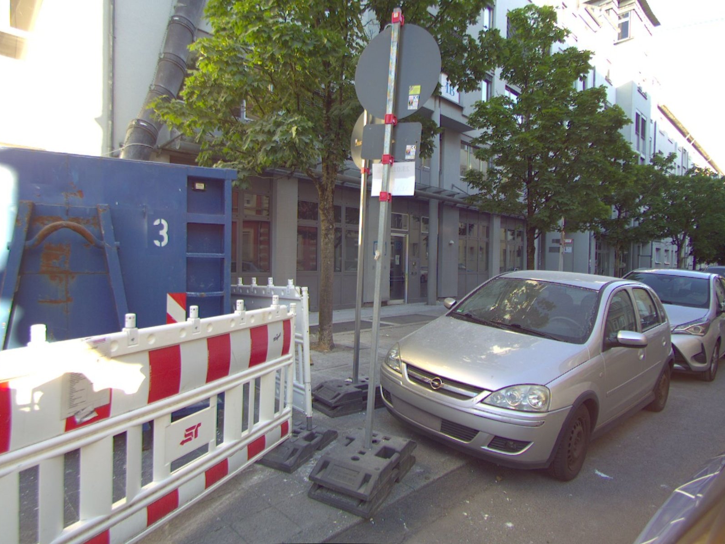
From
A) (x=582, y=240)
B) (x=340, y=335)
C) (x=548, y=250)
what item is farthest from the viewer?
(x=582, y=240)

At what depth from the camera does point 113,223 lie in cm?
316

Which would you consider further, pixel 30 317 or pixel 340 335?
pixel 340 335

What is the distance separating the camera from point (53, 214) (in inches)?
116

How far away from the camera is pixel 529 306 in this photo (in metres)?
4.23

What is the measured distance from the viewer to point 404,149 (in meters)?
2.98

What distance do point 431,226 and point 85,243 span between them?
1274 centimetres

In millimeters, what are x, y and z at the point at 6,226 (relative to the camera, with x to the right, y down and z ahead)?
(-2331, -285, 2777)

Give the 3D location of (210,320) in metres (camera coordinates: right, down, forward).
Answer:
(-1.26, 0.39, 3.66)

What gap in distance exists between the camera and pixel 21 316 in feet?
9.41

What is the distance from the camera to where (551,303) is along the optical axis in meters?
4.25

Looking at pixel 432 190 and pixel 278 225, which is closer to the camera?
pixel 278 225

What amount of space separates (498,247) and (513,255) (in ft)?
5.63

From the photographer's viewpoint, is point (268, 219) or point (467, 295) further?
point (268, 219)

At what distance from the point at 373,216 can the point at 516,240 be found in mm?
9951

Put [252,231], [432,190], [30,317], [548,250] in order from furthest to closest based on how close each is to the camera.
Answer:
[548,250] > [252,231] > [432,190] > [30,317]

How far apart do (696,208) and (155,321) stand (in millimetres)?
32067

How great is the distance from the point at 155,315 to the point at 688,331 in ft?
22.6

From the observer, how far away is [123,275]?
320cm

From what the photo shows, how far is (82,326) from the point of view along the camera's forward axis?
10.1 ft

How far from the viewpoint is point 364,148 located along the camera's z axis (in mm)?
3104

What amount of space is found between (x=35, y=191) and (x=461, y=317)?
11.8 feet

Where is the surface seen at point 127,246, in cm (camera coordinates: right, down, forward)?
(-174, -18, 321)
